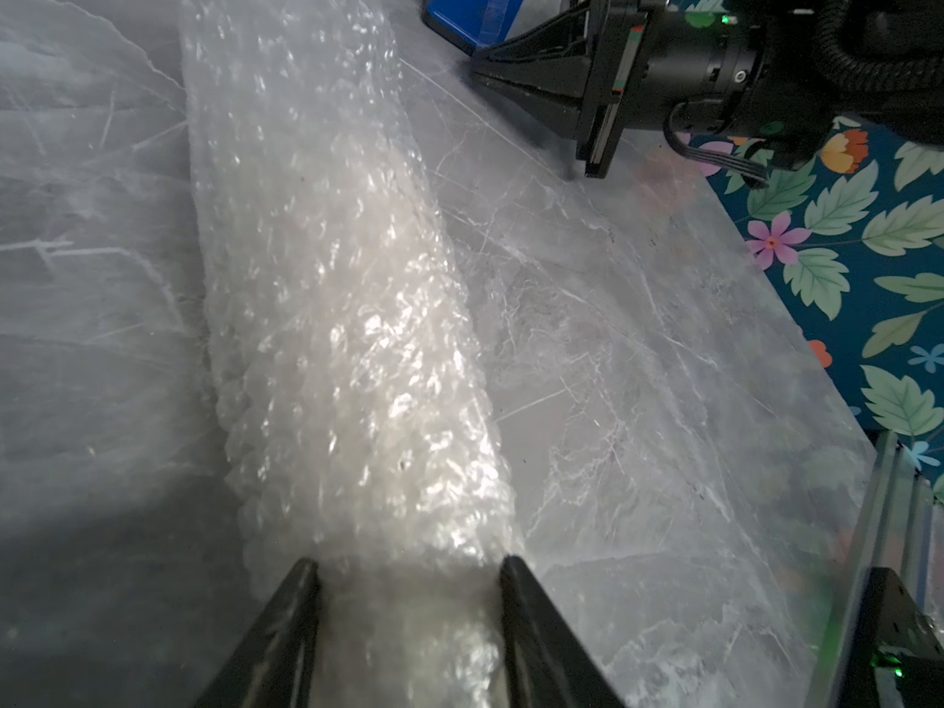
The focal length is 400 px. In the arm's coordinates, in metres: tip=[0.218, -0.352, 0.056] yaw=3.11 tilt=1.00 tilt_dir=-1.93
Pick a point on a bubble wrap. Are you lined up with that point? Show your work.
Bubble wrap: at (372, 480)
Where the gripper would land, going straight down: (418, 576)
Error right in the picture: about -0.015 m
Error up in the picture: about 0.019 m
Picture right, in the arm's axes = (cos(yaw), sin(yaw)) = (cos(3.11), sin(3.11)) = (-1.000, 0.032)
Picture up, in the arm's axes = (-sin(yaw), cos(yaw)) = (-0.032, -1.000)
Move = error right * picture right + error up * picture up = -0.015 * (-1.000, 0.032) + 0.019 * (-0.032, -1.000) = (0.014, -0.019) m
Target = tip + move = (0.218, -0.352) + (0.014, -0.019) = (0.232, -0.371) m
Length of the move = sqrt(0.014^2 + (-0.019)^2) = 0.024 m
Lined up (within 0.02 m)? 0.024 >= 0.02, so no
